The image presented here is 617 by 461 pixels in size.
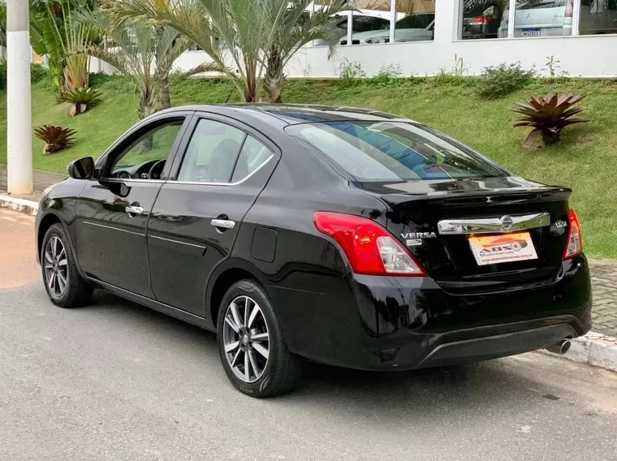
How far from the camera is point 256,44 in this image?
13.2 metres

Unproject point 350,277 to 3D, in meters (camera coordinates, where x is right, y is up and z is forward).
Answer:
(0.20, -0.23, 3.60)

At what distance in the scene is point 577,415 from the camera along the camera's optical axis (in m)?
4.11

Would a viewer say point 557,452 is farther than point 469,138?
No

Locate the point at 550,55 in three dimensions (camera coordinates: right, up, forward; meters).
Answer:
(4.63, 3.35, 14.30)

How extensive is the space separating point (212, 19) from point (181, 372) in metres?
9.33

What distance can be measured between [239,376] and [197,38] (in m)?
9.66

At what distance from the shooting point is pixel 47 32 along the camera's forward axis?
2386cm

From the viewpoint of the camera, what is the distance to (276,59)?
47.6 feet

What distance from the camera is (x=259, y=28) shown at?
1298 cm

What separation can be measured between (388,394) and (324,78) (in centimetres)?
1470

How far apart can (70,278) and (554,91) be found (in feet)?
32.7

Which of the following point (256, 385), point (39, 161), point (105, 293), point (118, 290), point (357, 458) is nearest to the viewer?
point (357, 458)

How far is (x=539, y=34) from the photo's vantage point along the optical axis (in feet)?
48.4

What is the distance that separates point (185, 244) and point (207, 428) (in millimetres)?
1228

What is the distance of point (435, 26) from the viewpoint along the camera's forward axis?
53.5 ft

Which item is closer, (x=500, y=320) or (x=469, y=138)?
(x=500, y=320)

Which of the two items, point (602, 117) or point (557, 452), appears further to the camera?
point (602, 117)

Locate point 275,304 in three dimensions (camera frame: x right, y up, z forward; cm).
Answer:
(-17, -39, 397)

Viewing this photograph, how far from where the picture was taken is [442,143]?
16.0 feet

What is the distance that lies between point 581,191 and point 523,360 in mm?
5164

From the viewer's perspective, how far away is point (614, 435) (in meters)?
3.84

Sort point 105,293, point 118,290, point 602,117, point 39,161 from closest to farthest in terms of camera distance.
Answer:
point 118,290, point 105,293, point 602,117, point 39,161
